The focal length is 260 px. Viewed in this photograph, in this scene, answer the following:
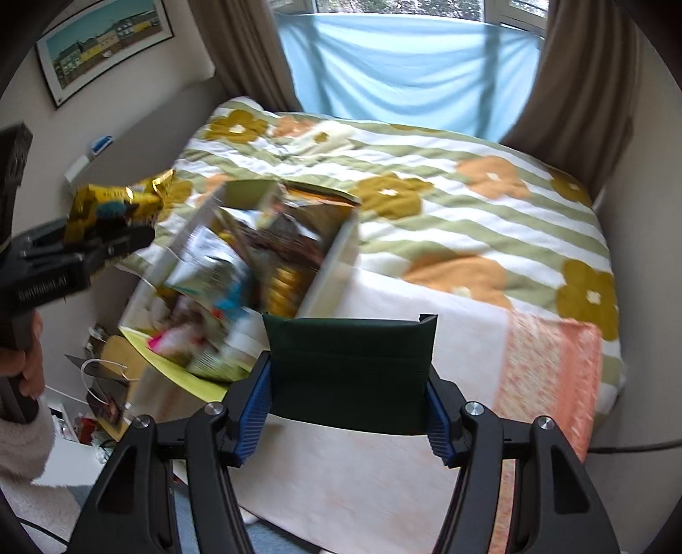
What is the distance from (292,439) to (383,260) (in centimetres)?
46.0

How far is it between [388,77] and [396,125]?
1.276ft

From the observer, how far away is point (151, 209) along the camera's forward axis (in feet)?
0.486

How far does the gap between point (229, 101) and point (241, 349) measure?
1448 millimetres

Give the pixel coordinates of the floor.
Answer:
(186, 517)

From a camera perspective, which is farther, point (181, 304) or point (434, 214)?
point (434, 214)

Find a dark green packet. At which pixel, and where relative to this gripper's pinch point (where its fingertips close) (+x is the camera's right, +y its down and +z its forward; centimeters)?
(349, 371), offset (0.2, -0.5, -3.2)

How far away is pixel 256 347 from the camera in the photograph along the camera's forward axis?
0.927 ft

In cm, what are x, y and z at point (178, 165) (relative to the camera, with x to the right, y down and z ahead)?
(-72.9, -55.7, 91.2)

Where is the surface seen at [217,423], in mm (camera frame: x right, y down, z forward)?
(-40, 43, 69)

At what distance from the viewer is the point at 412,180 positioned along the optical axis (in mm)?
814

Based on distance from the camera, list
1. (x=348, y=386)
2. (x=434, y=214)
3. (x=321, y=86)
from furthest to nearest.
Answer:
(x=321, y=86), (x=434, y=214), (x=348, y=386)

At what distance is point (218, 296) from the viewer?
286 millimetres

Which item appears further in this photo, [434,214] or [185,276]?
[434,214]

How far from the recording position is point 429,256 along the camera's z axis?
630 millimetres

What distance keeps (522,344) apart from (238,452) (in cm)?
39.7

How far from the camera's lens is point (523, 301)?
542 millimetres

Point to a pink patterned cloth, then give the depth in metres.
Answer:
(550,367), 0.286 metres

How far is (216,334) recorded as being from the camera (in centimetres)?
31.1

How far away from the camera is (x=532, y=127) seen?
78.0 centimetres

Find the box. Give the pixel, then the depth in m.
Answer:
(337,260), 0.296 m
